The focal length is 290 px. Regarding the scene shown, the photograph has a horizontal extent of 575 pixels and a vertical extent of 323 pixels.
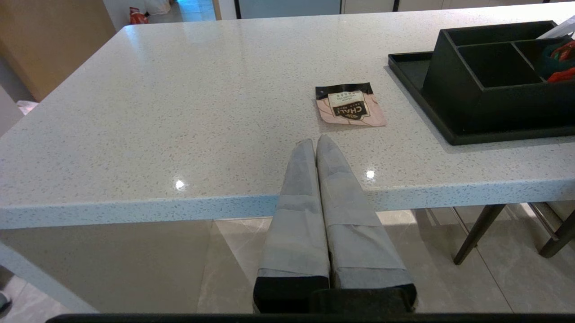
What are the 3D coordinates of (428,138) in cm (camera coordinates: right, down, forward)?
(18.3, -3.6, 37.5)

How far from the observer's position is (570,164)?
0.332 metres

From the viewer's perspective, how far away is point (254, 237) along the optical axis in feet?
4.241

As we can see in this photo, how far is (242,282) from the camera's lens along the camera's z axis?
1.159 m

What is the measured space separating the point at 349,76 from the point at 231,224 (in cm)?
101.0

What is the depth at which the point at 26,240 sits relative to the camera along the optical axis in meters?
0.415

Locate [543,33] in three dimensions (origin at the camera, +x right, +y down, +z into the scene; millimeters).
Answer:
(367, -190, 413)

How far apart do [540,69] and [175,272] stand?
96.6 cm

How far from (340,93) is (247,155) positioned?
7.00 inches

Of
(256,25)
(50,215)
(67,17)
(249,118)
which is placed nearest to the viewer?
(50,215)

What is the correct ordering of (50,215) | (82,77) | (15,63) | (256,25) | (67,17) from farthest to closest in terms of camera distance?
(67,17), (15,63), (256,25), (82,77), (50,215)

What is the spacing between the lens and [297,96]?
45.8 cm

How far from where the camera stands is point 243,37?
619 millimetres

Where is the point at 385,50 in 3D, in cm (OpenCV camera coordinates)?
(18.8, -22.1, 55.6)

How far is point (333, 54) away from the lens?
554 mm

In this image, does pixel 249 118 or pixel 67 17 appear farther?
pixel 67 17

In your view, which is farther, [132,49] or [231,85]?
[132,49]

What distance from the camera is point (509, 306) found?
1.075m

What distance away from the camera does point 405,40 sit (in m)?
0.588

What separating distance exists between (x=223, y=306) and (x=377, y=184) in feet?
3.258

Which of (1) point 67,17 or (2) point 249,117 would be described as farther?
(1) point 67,17

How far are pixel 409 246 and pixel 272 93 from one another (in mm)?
1061

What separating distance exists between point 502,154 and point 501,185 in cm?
5.7
